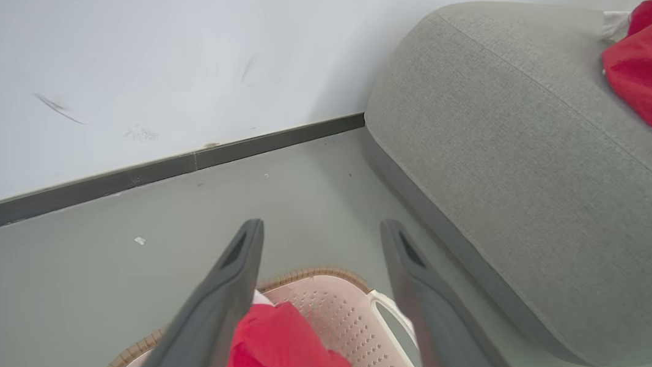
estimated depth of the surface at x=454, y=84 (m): 0.40
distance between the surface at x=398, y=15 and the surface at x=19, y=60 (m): 0.55
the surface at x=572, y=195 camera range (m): 0.32
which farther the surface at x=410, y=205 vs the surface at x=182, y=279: surface at x=410, y=205
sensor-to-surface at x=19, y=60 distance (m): 0.30
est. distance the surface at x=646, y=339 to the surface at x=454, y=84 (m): 0.37
